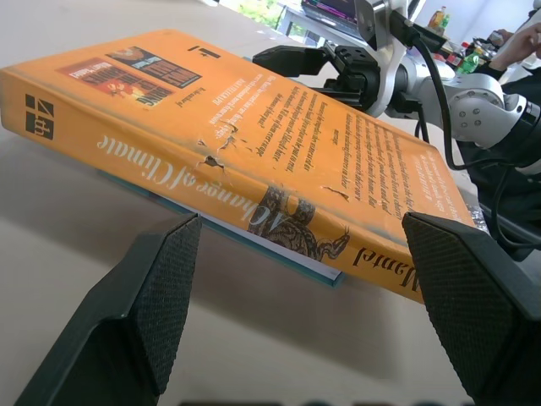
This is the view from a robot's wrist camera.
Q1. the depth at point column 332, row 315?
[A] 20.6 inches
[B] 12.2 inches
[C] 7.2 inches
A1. [C]

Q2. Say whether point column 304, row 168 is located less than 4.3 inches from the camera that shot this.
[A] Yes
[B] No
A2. [B]

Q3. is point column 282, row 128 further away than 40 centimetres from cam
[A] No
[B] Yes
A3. [A]

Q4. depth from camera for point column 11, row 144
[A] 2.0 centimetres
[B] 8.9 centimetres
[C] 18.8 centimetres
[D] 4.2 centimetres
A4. [C]

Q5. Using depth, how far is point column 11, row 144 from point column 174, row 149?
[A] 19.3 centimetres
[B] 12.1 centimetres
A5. [B]

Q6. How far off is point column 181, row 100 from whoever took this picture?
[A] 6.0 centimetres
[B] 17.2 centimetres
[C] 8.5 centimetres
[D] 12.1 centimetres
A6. [B]

